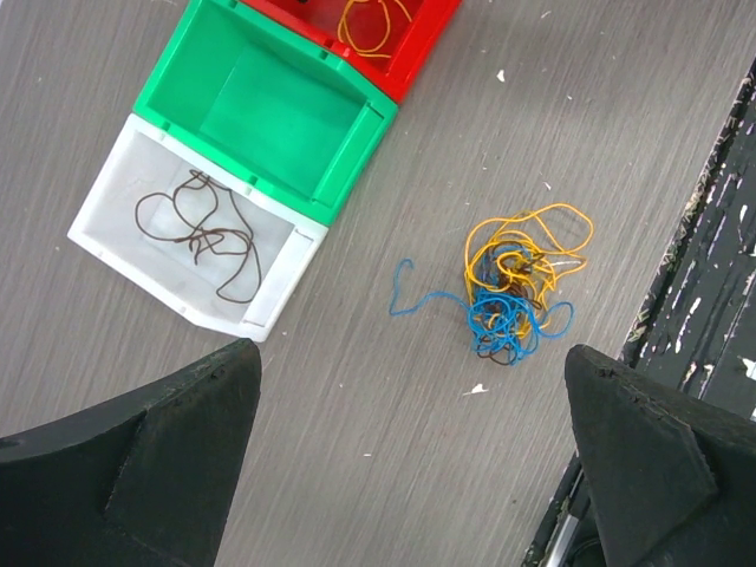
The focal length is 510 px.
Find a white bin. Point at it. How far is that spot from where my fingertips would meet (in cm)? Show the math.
Where the fingertips would meet: at (410, 348), depth ≈ 14.9 cm
White bin: at (149, 162), depth ≈ 44.6 cm
Ahead = object depth - fingertip depth = 44.6 - 14.9 = 29.7 cm
Right of the fingertips ≈ -23.5 cm
Down from the fingertips ≈ -12.7 cm
Total distance = √(ahead² + right² + down²) = √(29.7² + (-23.5)² + (-12.7)²) = 39.9 cm
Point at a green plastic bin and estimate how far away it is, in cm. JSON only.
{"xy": [274, 109], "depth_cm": 47.8}
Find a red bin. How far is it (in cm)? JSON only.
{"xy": [379, 32], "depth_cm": 46.2}
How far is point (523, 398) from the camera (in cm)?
45.7
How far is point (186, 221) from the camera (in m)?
0.472
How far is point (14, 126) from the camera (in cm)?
52.3
